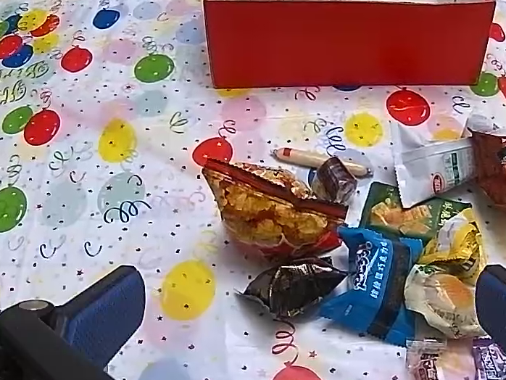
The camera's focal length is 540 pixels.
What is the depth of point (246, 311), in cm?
37.0
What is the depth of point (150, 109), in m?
0.52
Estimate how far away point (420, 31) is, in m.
0.50
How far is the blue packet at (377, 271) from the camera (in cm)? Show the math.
Physical span ≈ 6.7 cm
Endpoints: (364, 332), (386, 237)
Span in the image = √((386 - 364)² + (332 - 237)²) = 98 px
Distance from the camera = focal length · physical span / span in the image = 540 · 6.7 / 98 = 36.9 cm
